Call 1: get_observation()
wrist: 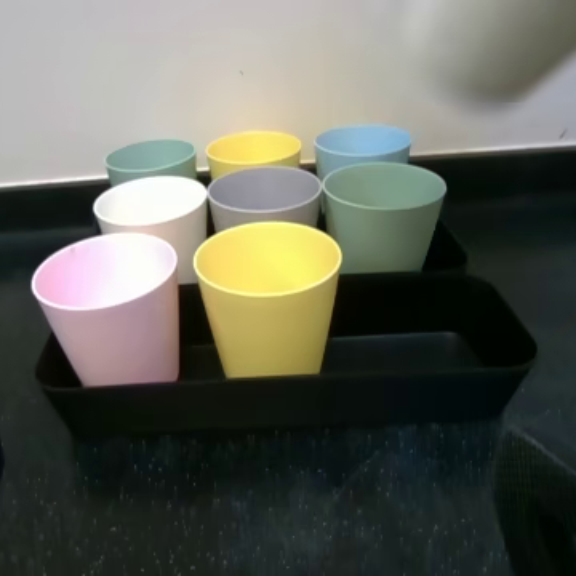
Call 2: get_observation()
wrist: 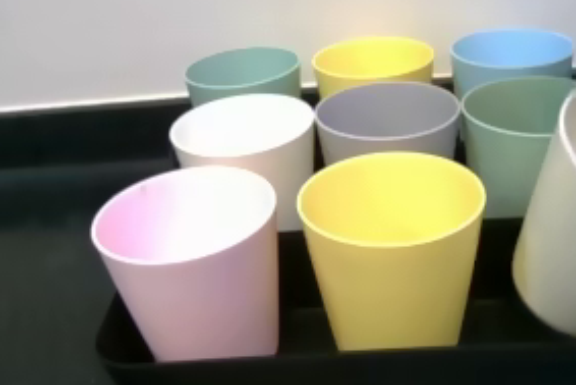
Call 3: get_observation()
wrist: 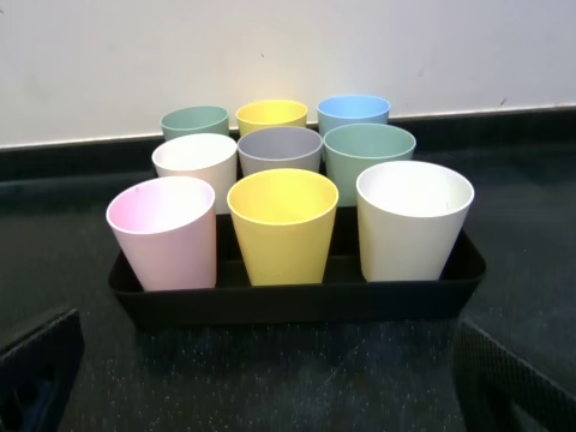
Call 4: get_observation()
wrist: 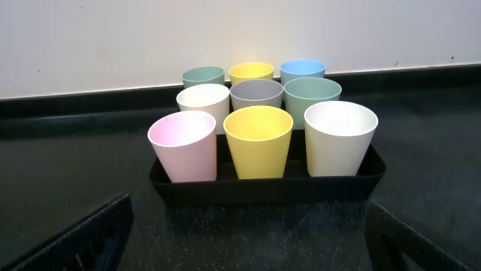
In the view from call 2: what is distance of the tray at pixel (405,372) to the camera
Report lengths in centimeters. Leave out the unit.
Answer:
26.7
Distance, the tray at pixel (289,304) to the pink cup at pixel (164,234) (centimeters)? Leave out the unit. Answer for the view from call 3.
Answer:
10.0
